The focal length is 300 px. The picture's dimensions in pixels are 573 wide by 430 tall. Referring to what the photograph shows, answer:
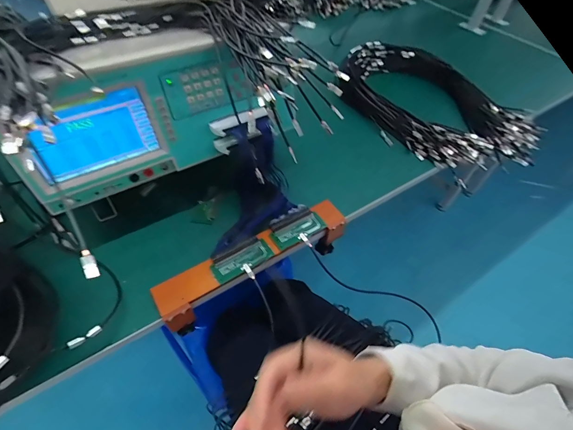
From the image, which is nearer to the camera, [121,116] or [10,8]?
[121,116]

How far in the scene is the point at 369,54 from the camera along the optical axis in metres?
0.90

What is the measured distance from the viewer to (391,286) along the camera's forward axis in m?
1.32

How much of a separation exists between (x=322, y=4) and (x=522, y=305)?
5.667ft

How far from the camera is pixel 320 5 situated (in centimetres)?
118.0

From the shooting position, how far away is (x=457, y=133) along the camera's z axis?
70.6 centimetres

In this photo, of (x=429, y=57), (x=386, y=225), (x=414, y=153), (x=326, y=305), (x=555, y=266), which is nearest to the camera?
(x=326, y=305)

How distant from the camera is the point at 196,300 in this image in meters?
0.46

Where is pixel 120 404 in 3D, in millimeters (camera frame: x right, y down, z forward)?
(-484, 554, 879)

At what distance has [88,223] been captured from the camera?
1.715 feet

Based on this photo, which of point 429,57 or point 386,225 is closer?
point 429,57

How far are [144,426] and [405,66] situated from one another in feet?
4.43

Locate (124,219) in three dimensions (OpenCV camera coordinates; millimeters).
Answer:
(-298, 8, 555)

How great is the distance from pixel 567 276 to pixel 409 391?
1739mm

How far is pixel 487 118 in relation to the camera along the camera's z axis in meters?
0.73

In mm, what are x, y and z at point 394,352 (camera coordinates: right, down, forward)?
(122, 156, 342)

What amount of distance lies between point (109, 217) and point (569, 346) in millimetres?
2102

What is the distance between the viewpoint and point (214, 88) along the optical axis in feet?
1.53

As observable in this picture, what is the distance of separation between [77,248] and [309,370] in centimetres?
43.6

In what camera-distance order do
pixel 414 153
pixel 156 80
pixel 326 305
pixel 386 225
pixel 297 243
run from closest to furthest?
pixel 156 80
pixel 297 243
pixel 326 305
pixel 414 153
pixel 386 225

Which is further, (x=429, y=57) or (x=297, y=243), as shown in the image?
(x=429, y=57)

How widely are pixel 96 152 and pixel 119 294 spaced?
0.21 m

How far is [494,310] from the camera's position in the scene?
1588 mm
